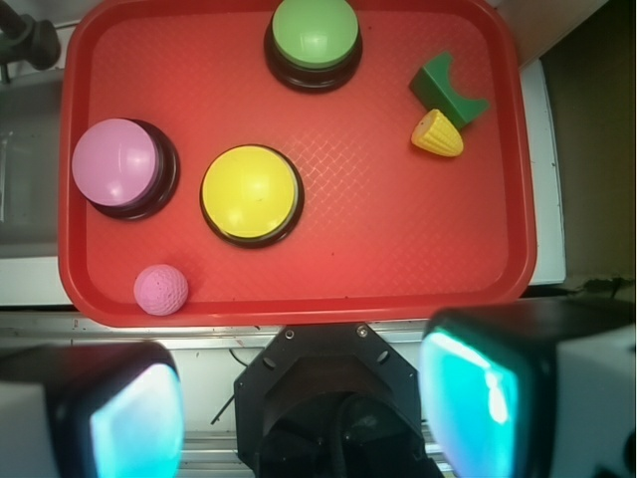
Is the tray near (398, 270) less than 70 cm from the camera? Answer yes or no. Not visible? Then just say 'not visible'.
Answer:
yes
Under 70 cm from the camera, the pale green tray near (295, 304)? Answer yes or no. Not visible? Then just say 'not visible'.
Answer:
not visible
